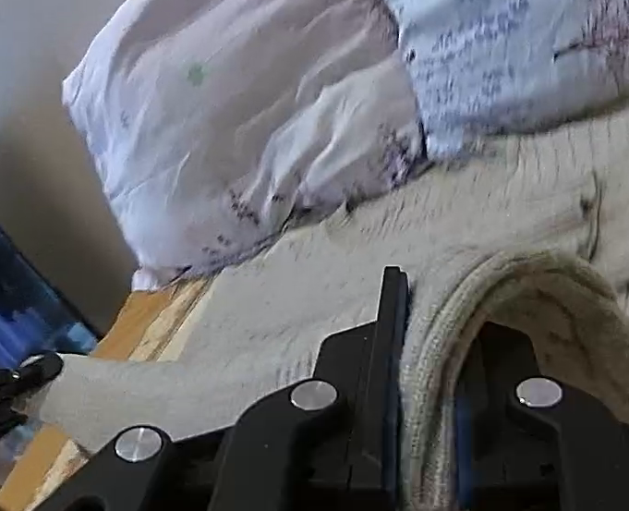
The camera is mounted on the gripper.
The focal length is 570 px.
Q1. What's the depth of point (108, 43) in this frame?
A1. about 59.9 centimeters

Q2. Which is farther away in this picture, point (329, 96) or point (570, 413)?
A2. point (329, 96)

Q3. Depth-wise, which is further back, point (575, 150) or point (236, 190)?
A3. point (236, 190)

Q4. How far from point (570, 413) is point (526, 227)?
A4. about 27.5 centimeters

